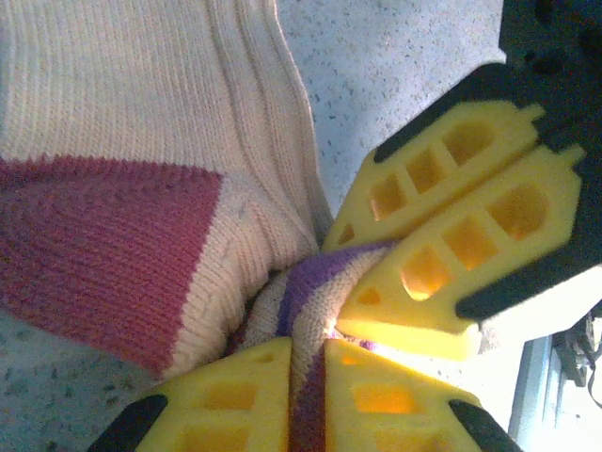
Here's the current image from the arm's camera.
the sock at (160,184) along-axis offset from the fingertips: 0.007 m
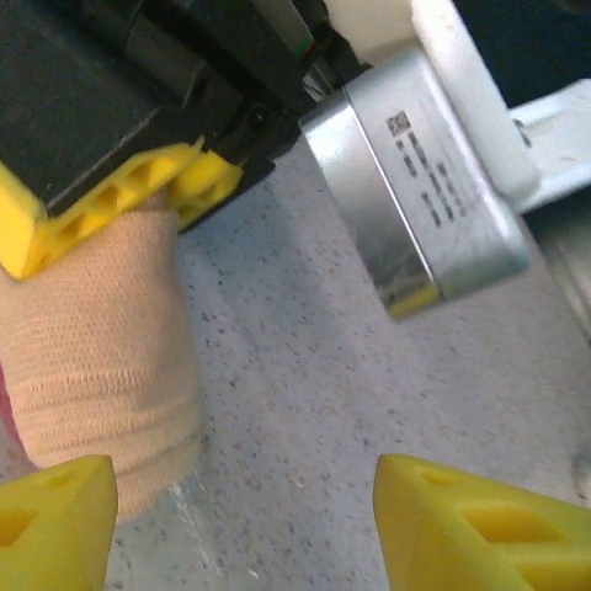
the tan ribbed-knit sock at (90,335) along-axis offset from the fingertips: 0.034 m
